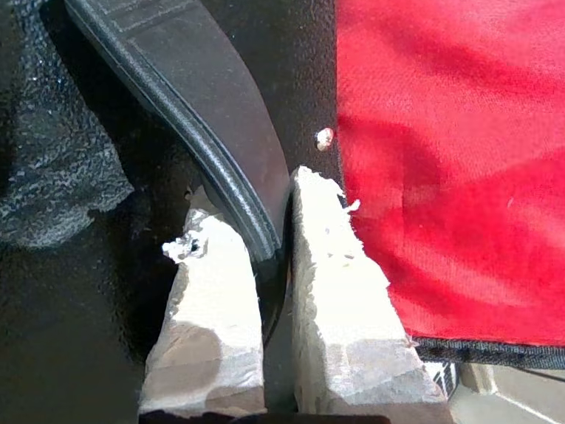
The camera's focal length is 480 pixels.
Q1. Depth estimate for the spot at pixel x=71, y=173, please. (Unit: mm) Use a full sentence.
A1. The distance from the camera to the spot at pixel x=71, y=173 is 115mm.

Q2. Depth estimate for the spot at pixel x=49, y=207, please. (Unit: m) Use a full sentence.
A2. The camera is separated from the spot at pixel x=49, y=207 by 0.113m.

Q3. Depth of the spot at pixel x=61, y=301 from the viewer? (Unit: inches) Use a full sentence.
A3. The spot at pixel x=61, y=301 appears at a camera distance of 4.8in.

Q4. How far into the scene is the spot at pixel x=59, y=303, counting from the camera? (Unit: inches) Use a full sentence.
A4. The distance from the camera to the spot at pixel x=59, y=303 is 4.8in.

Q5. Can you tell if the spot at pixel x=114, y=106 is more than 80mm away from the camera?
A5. yes

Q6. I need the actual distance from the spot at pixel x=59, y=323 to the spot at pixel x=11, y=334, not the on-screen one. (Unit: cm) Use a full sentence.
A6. The vector from the spot at pixel x=59, y=323 to the spot at pixel x=11, y=334 has a length of 1.3cm.

